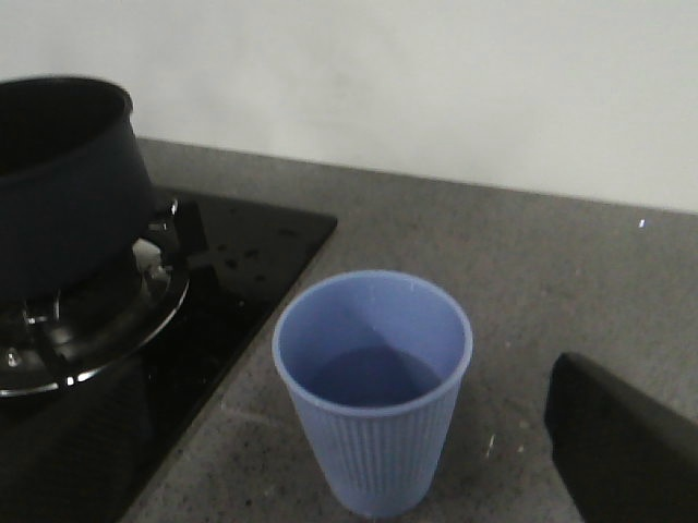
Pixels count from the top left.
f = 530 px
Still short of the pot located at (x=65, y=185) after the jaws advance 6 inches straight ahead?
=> Yes.
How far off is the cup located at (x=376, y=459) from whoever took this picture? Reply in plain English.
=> 8.4 inches, roughly.
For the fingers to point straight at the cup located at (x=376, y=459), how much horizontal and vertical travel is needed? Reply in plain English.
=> Move 0.4 inches to the right and 3.2 inches down to align with the cup located at (x=376, y=459).
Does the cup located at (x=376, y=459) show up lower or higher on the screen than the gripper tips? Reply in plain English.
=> The cup located at (x=376, y=459) is lower in the picture.
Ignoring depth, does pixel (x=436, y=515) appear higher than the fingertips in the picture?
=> No.
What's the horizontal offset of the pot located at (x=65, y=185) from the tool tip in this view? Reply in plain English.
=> Best guess: 6.0 inches to the left.
